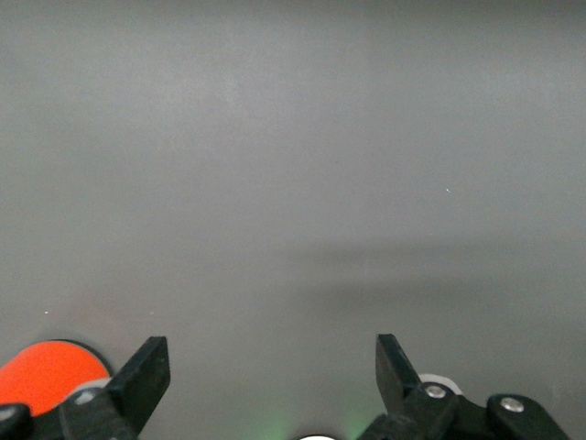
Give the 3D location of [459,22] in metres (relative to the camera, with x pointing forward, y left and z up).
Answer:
(0.535, -0.248, 0.306)

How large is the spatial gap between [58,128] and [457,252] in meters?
0.684

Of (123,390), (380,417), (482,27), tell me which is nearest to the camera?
(380,417)

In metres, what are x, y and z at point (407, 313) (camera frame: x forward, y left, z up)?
(0.624, -0.198, -0.159)

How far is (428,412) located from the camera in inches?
3.83

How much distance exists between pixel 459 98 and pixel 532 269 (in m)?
0.322

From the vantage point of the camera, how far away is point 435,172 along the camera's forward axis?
57.8 centimetres

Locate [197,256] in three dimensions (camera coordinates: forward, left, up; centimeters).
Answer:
(60.1, 16.7, -5.5)

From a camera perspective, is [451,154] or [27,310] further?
[27,310]

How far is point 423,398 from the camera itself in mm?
105

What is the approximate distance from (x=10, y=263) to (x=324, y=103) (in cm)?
59.1

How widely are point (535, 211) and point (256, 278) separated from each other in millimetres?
484

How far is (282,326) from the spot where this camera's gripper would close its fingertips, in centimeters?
47.8

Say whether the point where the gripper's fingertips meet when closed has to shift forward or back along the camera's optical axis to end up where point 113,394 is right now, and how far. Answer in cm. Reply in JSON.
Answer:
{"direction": "back", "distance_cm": 4.9}

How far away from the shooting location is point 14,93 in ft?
1.794

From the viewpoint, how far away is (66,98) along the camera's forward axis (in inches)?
21.63

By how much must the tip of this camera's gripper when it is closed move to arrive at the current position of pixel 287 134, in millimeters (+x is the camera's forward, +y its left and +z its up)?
(399, 4, 204)

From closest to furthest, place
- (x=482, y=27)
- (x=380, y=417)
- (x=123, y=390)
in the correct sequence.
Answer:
(x=380, y=417)
(x=123, y=390)
(x=482, y=27)

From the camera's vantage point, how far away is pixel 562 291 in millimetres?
620

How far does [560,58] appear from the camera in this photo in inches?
21.52

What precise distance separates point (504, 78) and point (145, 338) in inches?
29.12

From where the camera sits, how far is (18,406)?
118 millimetres

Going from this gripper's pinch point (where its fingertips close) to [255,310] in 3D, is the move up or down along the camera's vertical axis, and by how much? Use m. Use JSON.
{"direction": "down", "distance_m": 0.089}

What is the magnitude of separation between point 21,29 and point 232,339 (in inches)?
23.14

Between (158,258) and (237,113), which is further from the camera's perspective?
(158,258)

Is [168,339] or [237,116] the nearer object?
[237,116]

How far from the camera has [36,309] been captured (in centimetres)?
61.5
